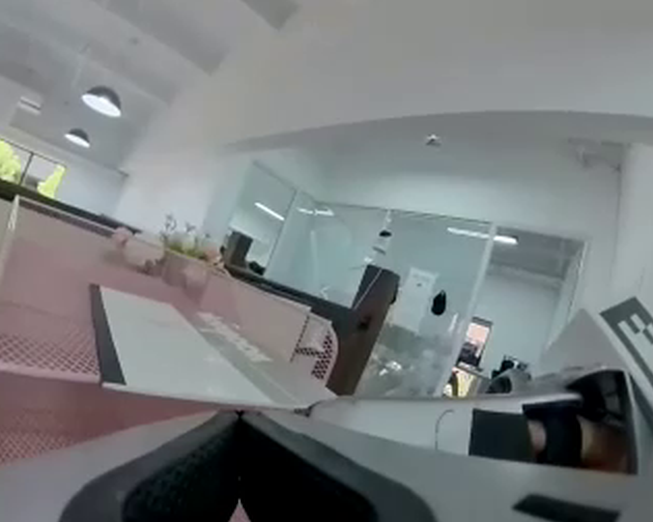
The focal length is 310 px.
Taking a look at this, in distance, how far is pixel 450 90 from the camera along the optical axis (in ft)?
5.462

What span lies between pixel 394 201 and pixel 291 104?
191.4 centimetres

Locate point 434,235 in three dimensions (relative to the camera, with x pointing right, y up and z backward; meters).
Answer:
(1.233, 0.290, -3.646)

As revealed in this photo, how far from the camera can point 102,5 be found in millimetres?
2438

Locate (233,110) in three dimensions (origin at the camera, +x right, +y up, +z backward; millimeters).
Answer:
(-943, 1644, -3077)

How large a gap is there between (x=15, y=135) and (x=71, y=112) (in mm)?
1112

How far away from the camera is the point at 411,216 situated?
3862 millimetres

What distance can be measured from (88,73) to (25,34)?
1.142 m

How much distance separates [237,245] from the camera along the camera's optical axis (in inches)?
98.18

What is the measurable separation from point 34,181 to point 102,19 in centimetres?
331.5

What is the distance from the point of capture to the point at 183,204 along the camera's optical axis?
343.8 centimetres

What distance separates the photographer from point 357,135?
222.6 centimetres

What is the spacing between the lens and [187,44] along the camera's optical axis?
3.251m

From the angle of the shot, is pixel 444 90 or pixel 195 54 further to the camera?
pixel 195 54

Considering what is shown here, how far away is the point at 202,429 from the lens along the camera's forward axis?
0.268ft

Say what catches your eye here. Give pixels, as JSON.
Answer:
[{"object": "organizer", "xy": [42, 328]}, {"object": "notebook", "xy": [195, 342]}]

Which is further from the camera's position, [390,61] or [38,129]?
[38,129]
